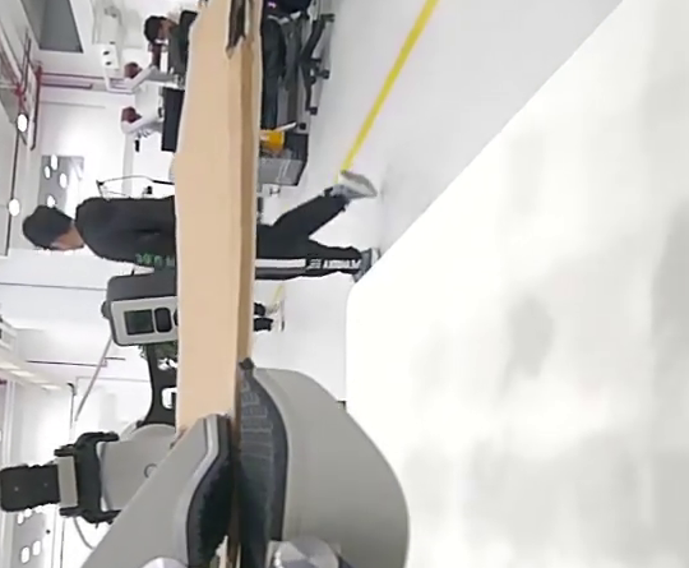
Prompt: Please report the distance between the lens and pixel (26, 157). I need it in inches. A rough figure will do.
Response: It's about 261 inches away.

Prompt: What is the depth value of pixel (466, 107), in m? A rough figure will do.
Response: Pixel (466, 107) sits about 1.84 metres away.

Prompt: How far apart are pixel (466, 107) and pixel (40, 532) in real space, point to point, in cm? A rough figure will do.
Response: It comes to 645 centimetres.

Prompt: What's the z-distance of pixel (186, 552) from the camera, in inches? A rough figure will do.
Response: It's 3 inches away.

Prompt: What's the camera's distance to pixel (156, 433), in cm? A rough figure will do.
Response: I'd say 32 centimetres.

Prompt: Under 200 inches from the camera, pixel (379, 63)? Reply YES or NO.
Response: YES

